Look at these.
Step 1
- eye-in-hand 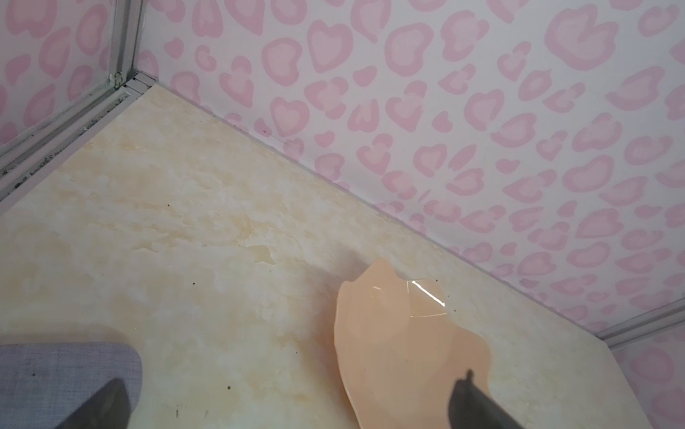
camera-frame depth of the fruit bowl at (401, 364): Relative to the camera, the fruit bowl at (401, 364) sits at a depth of 450 millimeters.
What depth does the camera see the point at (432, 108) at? The z-distance from the camera to the point at (432, 108) is 575 millimeters.
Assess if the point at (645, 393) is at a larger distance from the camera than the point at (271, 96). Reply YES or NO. YES
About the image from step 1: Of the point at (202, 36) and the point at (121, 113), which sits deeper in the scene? As for the point at (202, 36) and the point at (121, 113), the farther away is the point at (202, 36).
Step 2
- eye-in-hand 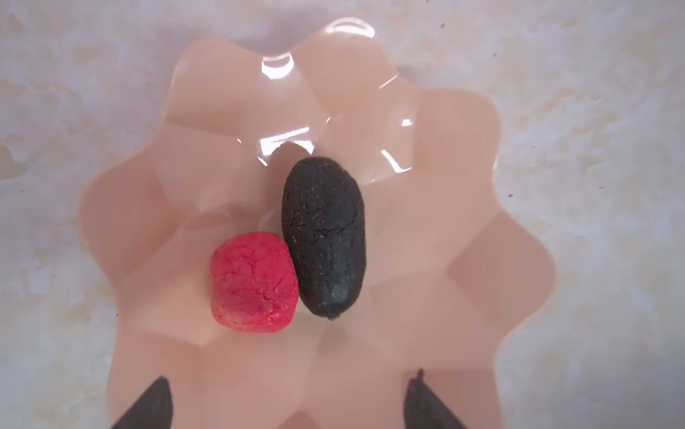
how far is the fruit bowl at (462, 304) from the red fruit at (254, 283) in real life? The distance separating the red fruit at (254, 283) and the fruit bowl at (462, 304) is roughly 133 millimeters.
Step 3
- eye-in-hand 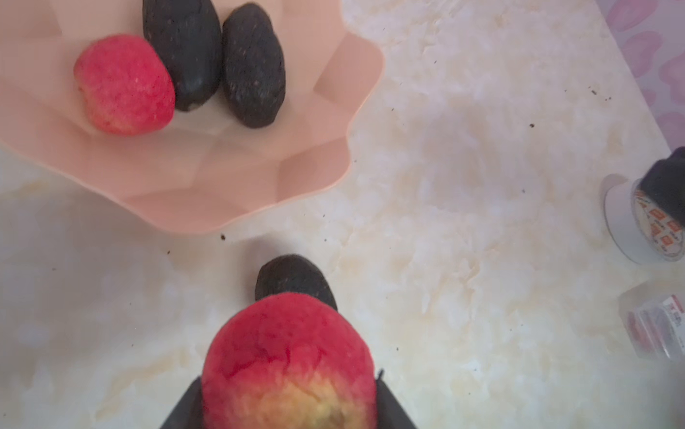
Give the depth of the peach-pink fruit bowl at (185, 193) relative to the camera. Relative to the camera, the peach-pink fruit bowl at (185, 193) sits at a depth of 188 millimeters.
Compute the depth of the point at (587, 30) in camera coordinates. The range from the camera to the point at (587, 30) is 542 millimeters.
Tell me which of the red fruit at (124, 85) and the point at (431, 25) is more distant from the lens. When the red fruit at (124, 85) and the point at (431, 25) are compared by camera distance, the farther is the point at (431, 25).
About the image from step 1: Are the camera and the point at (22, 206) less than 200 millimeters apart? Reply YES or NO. NO
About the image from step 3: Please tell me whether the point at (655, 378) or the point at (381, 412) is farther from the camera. Between the point at (381, 412) and the point at (655, 378), the one that lies farther from the camera is the point at (655, 378).
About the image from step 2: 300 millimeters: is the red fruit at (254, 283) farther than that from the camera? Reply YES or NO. NO
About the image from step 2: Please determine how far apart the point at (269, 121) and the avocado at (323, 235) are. The actual distance between the point at (269, 121) and the avocado at (323, 235) is close to 84 millimeters.
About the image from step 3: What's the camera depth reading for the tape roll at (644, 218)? The estimated depth of the tape roll at (644, 218) from the camera is 423 millimeters.
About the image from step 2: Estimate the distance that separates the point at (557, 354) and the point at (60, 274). The real-world distance between the point at (557, 354) and the point at (60, 274) is approximately 360 millimeters.
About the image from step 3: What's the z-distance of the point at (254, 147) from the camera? The point at (254, 147) appears at a camera distance of 238 millimeters.
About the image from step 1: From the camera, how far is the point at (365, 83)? Measured from the camera, the point at (365, 83) is 550 millimeters away.
